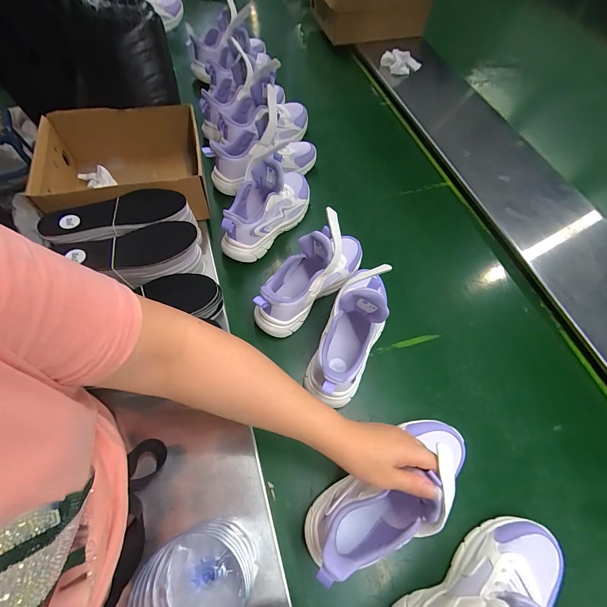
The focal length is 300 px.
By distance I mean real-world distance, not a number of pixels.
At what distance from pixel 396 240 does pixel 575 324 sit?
34.3 cm

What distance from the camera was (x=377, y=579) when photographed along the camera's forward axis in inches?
14.62

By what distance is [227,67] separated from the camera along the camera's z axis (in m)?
0.72

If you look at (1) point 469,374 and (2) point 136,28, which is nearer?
(1) point 469,374

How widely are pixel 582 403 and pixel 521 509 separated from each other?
0.21 meters

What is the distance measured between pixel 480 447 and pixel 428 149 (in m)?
0.64

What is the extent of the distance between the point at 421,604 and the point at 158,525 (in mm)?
312

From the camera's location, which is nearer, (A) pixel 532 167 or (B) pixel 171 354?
(B) pixel 171 354

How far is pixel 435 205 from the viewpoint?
665mm

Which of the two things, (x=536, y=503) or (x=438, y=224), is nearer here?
(x=536, y=503)

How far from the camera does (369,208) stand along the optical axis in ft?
2.09

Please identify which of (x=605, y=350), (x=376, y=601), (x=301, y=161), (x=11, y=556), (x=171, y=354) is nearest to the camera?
(x=11, y=556)

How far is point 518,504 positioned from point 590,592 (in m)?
0.11

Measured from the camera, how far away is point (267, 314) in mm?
476

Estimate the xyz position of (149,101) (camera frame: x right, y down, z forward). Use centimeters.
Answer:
(-31.0, -40.6, 61.1)

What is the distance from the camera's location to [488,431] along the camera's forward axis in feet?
1.49

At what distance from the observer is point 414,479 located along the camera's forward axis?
0.30 meters

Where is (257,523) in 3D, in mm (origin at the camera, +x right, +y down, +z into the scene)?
(-56, 267, 369)

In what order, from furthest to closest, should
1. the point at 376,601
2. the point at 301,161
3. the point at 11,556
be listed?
1. the point at 301,161
2. the point at 376,601
3. the point at 11,556

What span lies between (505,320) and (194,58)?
0.93 meters

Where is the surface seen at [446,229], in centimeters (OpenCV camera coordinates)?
(29.6, -15.4, 63.1)

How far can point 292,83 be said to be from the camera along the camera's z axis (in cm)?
84.0

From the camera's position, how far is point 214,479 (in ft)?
1.29
